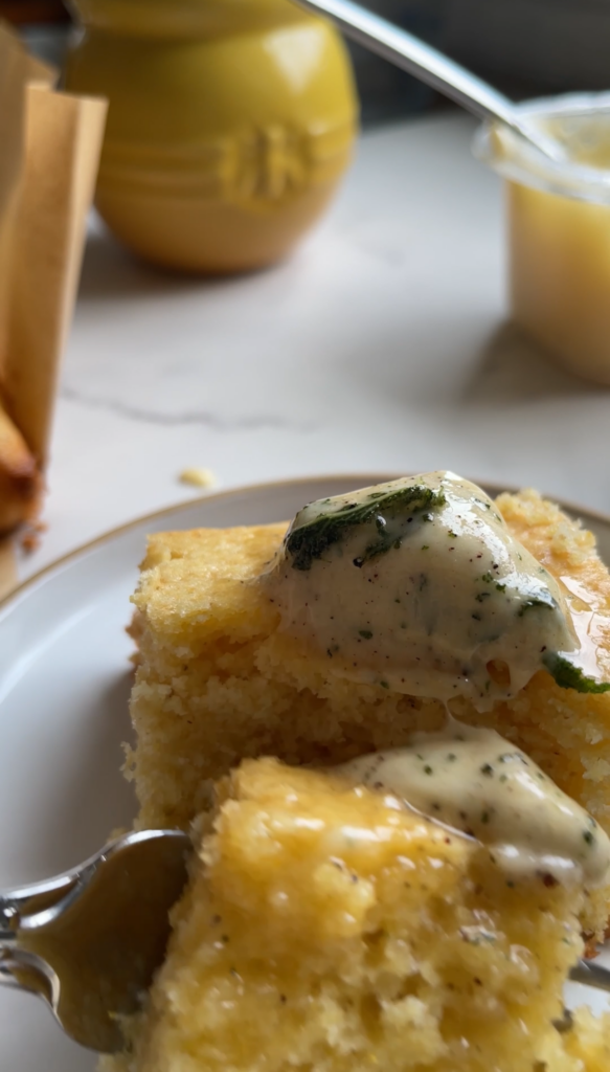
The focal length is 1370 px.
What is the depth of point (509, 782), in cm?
15.9
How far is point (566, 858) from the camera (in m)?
0.157
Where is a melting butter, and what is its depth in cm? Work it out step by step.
Pixel: (420, 592)
Endpoints: (281, 549), (575, 639)
Apparent size = √((575 − 281)² + (639 − 549)²) = 307 px
Actual size ≈ 3.8 cm
Distance from the camera = focal length × actual size ÷ apparent size = 1370 × 3.8 ÷ 307 = 17.0 cm
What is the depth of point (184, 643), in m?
0.177
